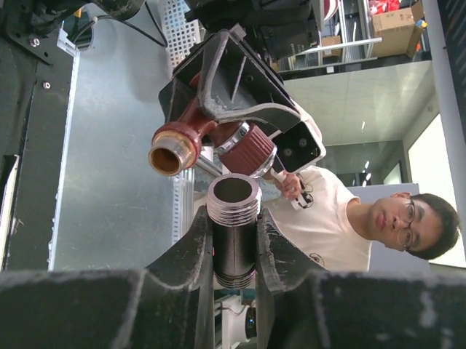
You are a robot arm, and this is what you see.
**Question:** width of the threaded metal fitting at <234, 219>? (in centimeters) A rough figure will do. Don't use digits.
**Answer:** Two centimetres

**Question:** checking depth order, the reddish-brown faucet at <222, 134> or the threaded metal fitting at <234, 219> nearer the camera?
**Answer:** The threaded metal fitting

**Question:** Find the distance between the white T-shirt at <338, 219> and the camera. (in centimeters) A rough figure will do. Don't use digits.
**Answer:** One hundred centimetres

